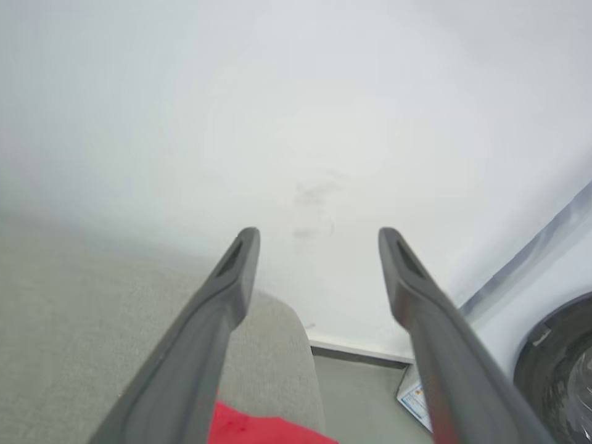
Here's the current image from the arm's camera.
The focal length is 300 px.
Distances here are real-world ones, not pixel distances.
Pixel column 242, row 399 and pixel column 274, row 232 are 332mm apart.
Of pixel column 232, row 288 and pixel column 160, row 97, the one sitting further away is pixel column 160, row 97.
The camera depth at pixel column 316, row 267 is 663mm.
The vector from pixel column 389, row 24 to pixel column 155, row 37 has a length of 324mm.
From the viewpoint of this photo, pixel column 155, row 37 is 405mm away.
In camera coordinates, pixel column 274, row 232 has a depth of 601mm.
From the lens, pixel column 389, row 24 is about 419mm away.
